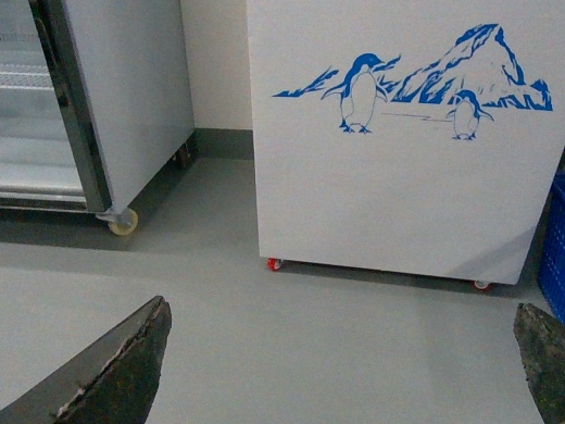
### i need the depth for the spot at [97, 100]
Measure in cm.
Estimated at 83.8 centimeters.

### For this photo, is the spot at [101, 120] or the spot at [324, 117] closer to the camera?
That's the spot at [324, 117].

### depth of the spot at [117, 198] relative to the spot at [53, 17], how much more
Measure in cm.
Close to 19.1 centimeters.

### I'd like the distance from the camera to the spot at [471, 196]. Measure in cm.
Approximately 72.3 centimeters.

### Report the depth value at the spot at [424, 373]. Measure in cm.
Maybe 70.1 centimeters.

